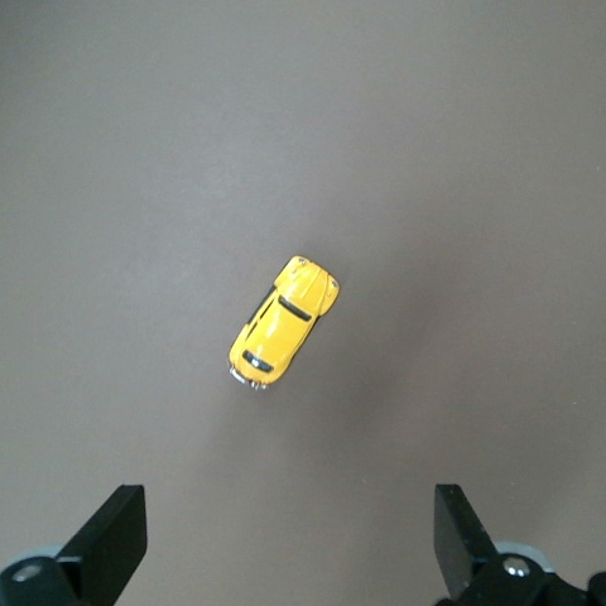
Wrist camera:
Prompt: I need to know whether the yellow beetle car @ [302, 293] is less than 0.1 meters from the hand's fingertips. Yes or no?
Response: No

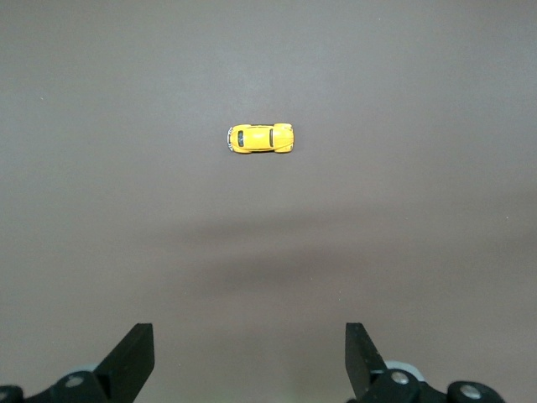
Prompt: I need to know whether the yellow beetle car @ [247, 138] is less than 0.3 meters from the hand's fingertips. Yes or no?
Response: No

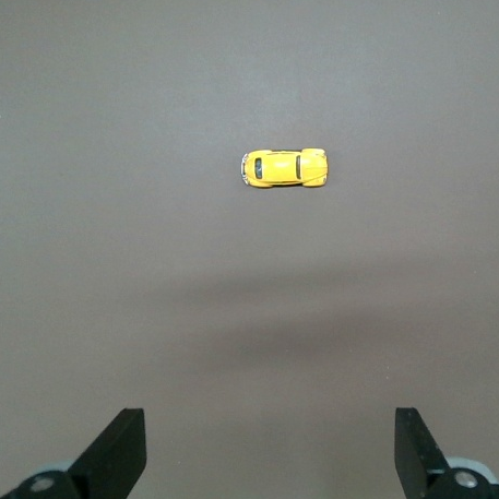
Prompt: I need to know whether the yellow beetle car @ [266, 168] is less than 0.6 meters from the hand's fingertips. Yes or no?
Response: Yes

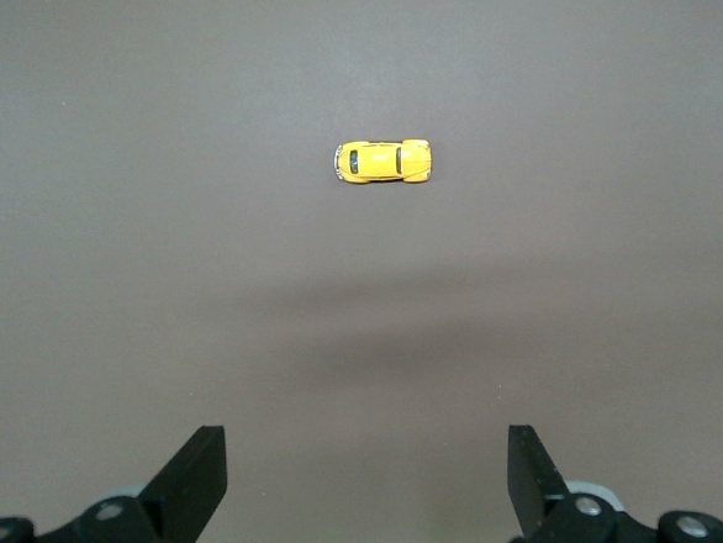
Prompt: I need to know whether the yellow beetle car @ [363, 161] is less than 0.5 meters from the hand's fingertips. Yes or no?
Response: Yes

